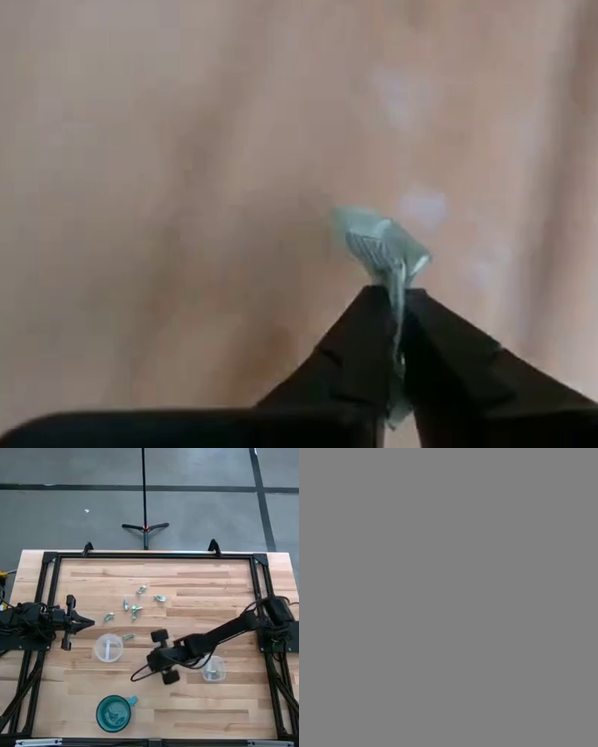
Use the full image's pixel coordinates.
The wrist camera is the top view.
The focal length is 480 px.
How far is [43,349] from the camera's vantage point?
0.112 meters

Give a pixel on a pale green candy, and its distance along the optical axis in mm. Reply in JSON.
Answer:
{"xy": [383, 247], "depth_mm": 114}

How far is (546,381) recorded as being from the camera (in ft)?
0.201

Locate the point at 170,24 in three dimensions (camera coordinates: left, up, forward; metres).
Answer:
(0.033, 0.052, 0.129)

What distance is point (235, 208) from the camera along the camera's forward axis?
0.125 m

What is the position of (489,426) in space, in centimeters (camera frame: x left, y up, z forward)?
(-2.2, -2.4, 5.3)

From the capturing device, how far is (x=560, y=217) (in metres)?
0.142

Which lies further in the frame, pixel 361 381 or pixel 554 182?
pixel 554 182

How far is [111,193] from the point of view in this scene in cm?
12.0

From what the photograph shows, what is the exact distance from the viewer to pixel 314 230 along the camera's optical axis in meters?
0.127

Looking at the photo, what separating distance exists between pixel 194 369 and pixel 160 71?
0.075 meters

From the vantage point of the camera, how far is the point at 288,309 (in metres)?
0.123

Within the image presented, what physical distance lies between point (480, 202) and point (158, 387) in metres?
0.100

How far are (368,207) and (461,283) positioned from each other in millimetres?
35

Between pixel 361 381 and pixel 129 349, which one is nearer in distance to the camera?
pixel 361 381

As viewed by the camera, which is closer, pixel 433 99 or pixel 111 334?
pixel 111 334

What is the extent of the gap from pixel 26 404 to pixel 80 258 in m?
0.033

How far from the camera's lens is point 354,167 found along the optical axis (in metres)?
0.132
